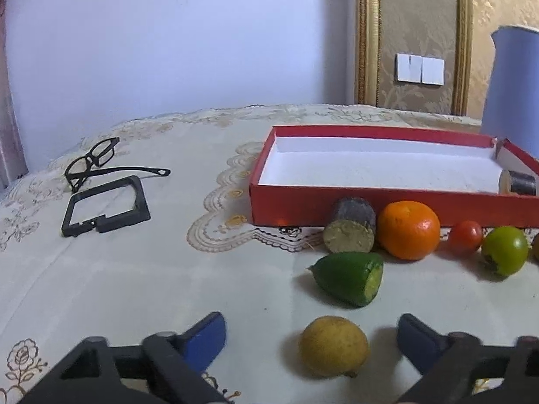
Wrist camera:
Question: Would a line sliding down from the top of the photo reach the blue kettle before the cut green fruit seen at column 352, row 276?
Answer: yes

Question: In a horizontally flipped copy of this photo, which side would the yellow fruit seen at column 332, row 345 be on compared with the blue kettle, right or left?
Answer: right

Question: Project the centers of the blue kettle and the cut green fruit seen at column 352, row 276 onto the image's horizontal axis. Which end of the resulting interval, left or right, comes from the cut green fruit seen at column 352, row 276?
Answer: left

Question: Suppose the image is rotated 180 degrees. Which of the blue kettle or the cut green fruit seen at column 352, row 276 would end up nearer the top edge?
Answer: the cut green fruit

